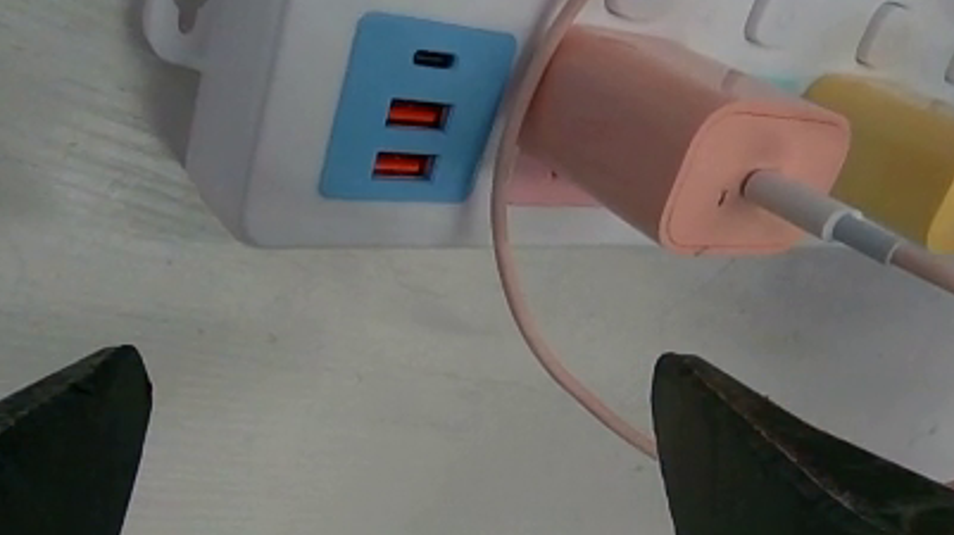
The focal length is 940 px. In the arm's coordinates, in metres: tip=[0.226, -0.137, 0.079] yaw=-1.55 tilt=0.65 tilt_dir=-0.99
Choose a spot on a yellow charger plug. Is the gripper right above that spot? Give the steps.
Yellow charger plug: at (926, 165)
Where the gripper would land: (242, 213)
Offset right in the picture ≈ 0.125 m
Offset up in the picture ≈ 0.007 m
Picture right, in the arm's axes = (cos(yaw), sin(yaw)) = (cos(-1.55), sin(-1.55)) = (0.021, -1.000)
Picture up, in the arm's axes = (-sin(yaw), cos(yaw)) = (1.000, 0.021)
Move = offset right * picture right + offset up * picture up = 0.125 * (0.021, -1.000) + 0.007 * (1.000, 0.021) = (0.010, -0.125) m
New position = tip + move = (0.226, -0.137) + (0.010, -0.125) = (0.236, -0.262) m
Distance to move = sqrt(0.010^2 + (-0.125)^2) = 0.125 m
Lined up (within 0.02 m)? 0.125 >= 0.02, so no
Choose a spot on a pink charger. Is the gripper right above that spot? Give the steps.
Pink charger: at (662, 129)
Where the gripper would land: (242, 213)
Offset right in the picture ≈ 0.047 m
Offset up in the picture ≈ 0.033 m
Picture right, in the arm's axes = (cos(yaw), sin(yaw)) = (cos(-1.55), sin(-1.55)) = (0.021, -1.000)
Picture up, in the arm's axes = (-sin(yaw), cos(yaw)) = (1.000, 0.021)
Move = offset right * picture right + offset up * picture up = 0.047 * (0.021, -1.000) + 0.033 * (1.000, 0.021) = (0.034, -0.046) m
New position = tip + move = (0.226, -0.137) + (0.034, -0.046) = (0.260, -0.183) m
Distance to move = sqrt(0.034^2 + (-0.046)^2) = 0.057 m
Lined up (within 0.02 m)? 0.057 >= 0.02, so no
